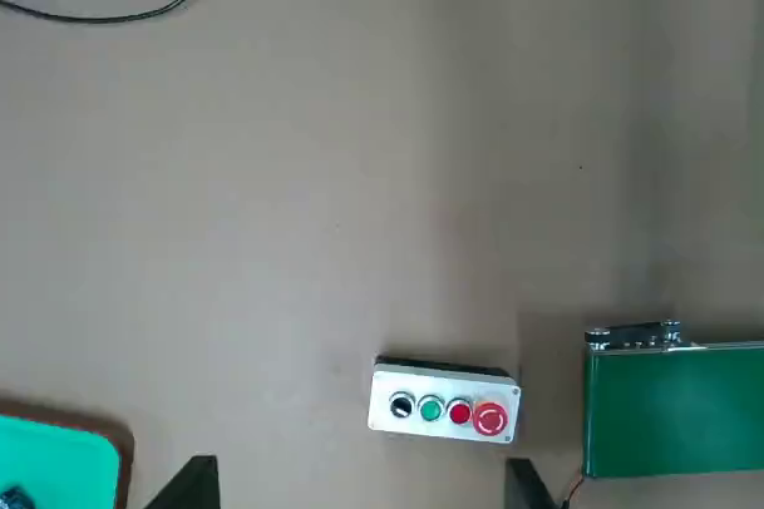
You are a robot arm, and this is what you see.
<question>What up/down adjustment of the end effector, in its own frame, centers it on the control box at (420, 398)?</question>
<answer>10.2 cm down</answer>
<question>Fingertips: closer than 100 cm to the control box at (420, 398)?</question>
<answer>Yes</answer>
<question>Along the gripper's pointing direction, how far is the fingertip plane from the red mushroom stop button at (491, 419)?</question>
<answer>About 37.5 cm</answer>
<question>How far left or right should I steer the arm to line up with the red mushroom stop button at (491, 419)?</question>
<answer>11.3 cm to the right</answer>
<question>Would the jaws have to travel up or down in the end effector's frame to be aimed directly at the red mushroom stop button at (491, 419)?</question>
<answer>Down</answer>
